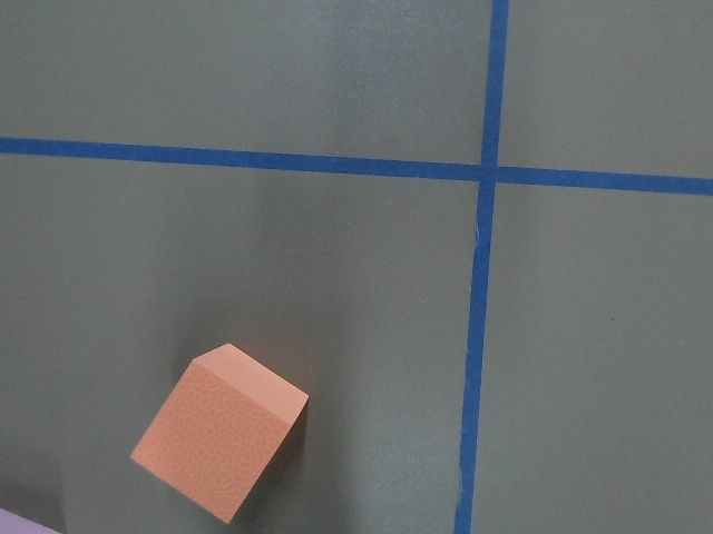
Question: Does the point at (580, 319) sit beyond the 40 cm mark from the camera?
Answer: No

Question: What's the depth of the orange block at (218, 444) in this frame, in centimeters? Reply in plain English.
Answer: The orange block at (218, 444) is at a depth of 25.1 cm.

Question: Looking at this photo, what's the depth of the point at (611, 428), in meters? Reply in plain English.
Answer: The camera is separated from the point at (611, 428) by 0.315 m.

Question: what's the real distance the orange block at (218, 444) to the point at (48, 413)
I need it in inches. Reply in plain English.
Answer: From the orange block at (218, 444) to the point at (48, 413) it is 6.0 in.

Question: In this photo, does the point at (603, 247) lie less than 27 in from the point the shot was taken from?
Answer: Yes

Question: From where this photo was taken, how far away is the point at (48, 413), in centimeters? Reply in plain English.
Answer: The point at (48, 413) is at a depth of 32.8 cm.

